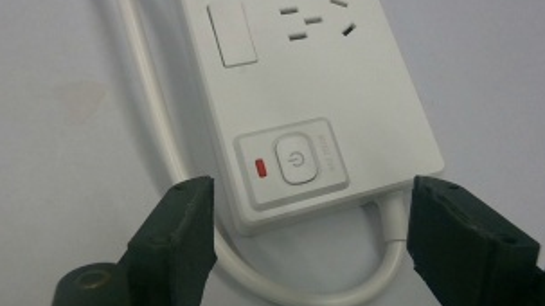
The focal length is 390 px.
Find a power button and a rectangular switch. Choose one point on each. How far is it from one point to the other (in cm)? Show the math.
Power button: pixel (294, 150), depth ≈ 14.6 cm
Rectangular switch: pixel (225, 9), depth ≈ 15.9 cm
Offset in the image plane ≈ 6.4 cm
Depth offset = 15.9 − 14.6 = 1.3 cm
Distance = √(offset in the image plane² + depth offset²) = √(6.4² + 1.3²) = 6.5 cm
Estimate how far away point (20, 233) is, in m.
0.148
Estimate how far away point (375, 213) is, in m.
0.172
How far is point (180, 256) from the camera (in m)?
0.070
